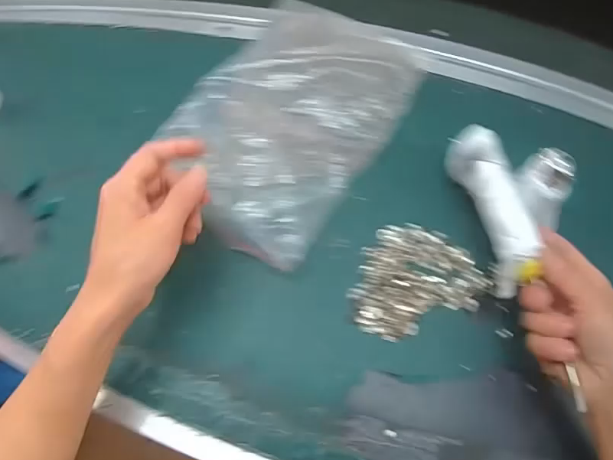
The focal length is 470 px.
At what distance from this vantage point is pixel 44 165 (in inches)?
16.07

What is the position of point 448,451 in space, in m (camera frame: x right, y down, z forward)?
(0.116, 0.160, 0.311)

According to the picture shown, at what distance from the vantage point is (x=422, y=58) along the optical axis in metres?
0.411

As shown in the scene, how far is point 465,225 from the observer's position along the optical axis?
1.206 ft

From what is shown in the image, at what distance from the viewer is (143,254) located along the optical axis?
0.260 meters

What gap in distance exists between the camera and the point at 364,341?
344mm

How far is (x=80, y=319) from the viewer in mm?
250

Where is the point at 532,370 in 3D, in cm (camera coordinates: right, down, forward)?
(18.6, 10.9, 33.1)

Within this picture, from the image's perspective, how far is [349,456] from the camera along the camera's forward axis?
31.3 centimetres

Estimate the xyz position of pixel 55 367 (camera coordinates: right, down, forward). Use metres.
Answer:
(-0.143, 0.086, 0.242)

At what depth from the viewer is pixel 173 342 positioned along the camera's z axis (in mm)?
346

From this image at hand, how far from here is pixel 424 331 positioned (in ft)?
1.133
